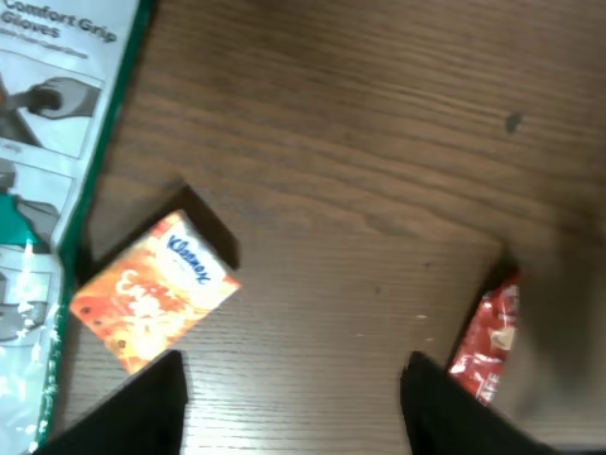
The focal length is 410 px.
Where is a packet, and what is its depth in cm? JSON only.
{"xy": [163, 286], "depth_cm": 20.4}
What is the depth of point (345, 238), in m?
0.256
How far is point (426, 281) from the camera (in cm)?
27.2
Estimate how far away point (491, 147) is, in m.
0.272
